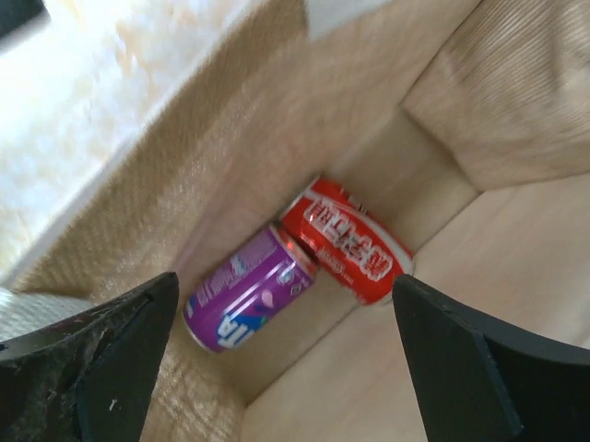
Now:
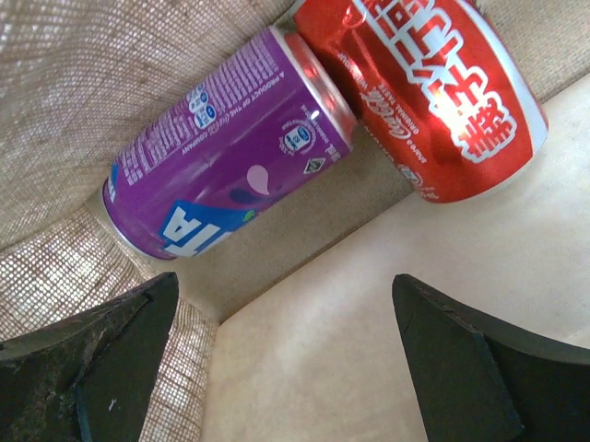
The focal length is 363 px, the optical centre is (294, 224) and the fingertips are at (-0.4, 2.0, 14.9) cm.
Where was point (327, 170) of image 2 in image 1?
[305, 293]
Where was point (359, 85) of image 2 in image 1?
[313, 249]
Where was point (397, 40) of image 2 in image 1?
[325, 229]
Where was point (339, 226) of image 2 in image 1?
[320, 330]
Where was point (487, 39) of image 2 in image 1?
[365, 226]
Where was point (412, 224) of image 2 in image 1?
[359, 319]
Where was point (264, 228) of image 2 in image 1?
[272, 333]
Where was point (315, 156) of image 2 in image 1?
[295, 285]
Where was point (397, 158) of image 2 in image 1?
[340, 283]
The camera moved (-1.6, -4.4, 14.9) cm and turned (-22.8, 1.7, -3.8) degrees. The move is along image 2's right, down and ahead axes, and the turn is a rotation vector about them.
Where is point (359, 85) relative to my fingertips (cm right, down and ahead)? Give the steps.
In image 1: (313, 249)
Lens distortion: small
Without the rotation = (313, 249) rotated by (22.8, -1.7, 3.8) degrees = (306, 101)
Shift in x = 306 − 359 = -53 px
Pixels from centre = 306 − 294 = 12 px
Depth = (focal length × move right − pixels from centre × move ahead) / shift = (363 × (-1.6) − 12 × 14.9) / (-53) = (-580.8 − 178.8) / (-53) = -759.6 / (-53) = 14.3 cm
Right of the camera = (x − centre x) × depth / focal length = (359 − 294) × 14.3 / 363 = 2.6 cm
Down from the camera = (y − centre y) × depth / focal length = (85 − 224) × 14.3 / 363 = -5.5 cm
Offset = (right, down, depth) − fingertips = (2.6, -5.5, 14.3) − (-0.4, 2.0, 14.9) = (3.0, -7.5, -0.6) cm
Is that point where the fingertips would close? no
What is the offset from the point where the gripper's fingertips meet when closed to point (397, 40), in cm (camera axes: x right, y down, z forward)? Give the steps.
In image 1: (325, 229)
Lens distortion: small
Without the rotation = (325, 229) rotated by (22.8, -1.7, 3.8) degrees = (321, 79)
Shift in x = 321 − 397 = -76 px
Pixels from centre = 321 − 294 = 27 px
Depth = (focal length × move right − pixels from centre × move ahead) / shift = (363 × (-1.6) − 27 × 14.9) / (-76) = (-580.8 − 402.3) / (-76) = -983.1 / (-76) = 12.9 cm
Right of the camera = (x − centre x) × depth / focal length = (397 − 294) × 12.9 / 363 = 3.7 cm
Down from the camera = (y − centre y) × depth / focal length = (40 − 224) × 12.9 / 363 = -6.5 cm
Offset = (right, down, depth) − fingertips = (3.7, -6.5, 12.9) − (-0.4, 2.0, 14.9) = (4.1, -8.5, -2.0) cm
Is that point where the fingertips would close? no
